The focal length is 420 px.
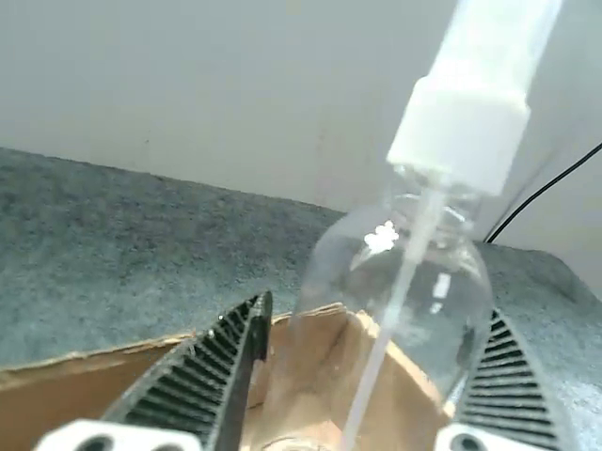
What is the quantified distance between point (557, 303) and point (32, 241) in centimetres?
36.4

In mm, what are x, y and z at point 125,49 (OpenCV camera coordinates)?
(-108, -102, 246)

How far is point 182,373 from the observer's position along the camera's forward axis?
0.089 m

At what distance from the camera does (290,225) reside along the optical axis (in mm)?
298

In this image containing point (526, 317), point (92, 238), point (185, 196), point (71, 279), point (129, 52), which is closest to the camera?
point (71, 279)

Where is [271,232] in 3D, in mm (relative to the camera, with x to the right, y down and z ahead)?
(-27, 4, 280)

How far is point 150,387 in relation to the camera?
0.083 meters

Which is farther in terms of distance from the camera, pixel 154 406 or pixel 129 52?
pixel 129 52

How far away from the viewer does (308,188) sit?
0.327 m

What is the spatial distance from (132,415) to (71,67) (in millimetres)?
232

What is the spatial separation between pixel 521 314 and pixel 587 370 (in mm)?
52

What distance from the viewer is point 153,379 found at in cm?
8.6

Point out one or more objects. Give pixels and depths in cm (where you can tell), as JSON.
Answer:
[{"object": "box wall", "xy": [94, 394], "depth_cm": 11.0}, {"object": "bottle", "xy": [395, 272]}]

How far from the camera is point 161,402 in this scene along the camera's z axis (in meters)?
0.082

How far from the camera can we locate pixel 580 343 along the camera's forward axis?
303 mm

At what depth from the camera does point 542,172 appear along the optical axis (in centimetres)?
38.8

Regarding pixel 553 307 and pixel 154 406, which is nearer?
pixel 154 406

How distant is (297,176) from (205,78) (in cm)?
9.5
